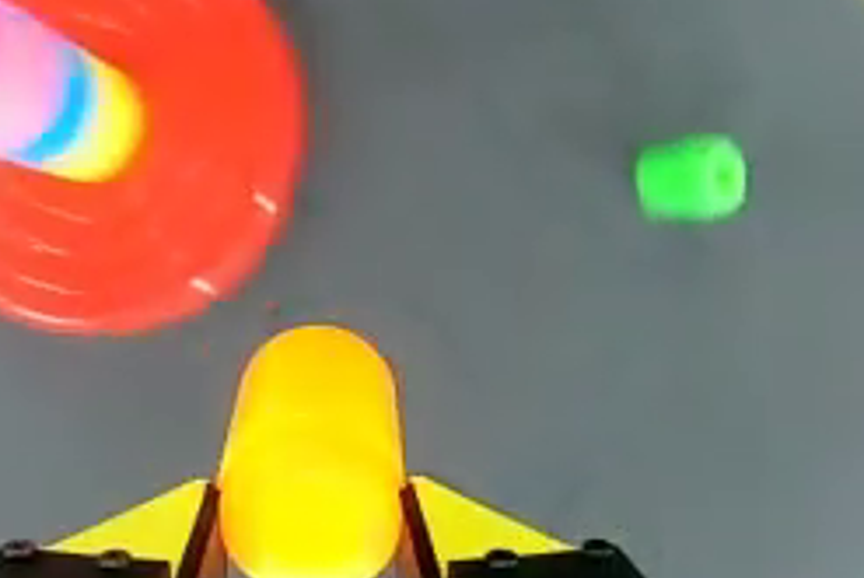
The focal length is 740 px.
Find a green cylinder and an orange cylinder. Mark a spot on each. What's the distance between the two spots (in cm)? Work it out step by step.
Green cylinder: pixel (690, 173), depth ≈ 27.2 cm
Orange cylinder: pixel (309, 460), depth ≈ 10.7 cm
Gap in the image plane ≈ 15.6 cm
Depth gap = 27.2 − 10.7 = 16.5 cm
Straight-line distance = √(gap in the image plane² + depth gap²) = √(15.6² + 16.5²) = 22.7 cm
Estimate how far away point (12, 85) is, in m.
0.171
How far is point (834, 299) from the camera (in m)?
0.317
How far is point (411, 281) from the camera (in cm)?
30.7
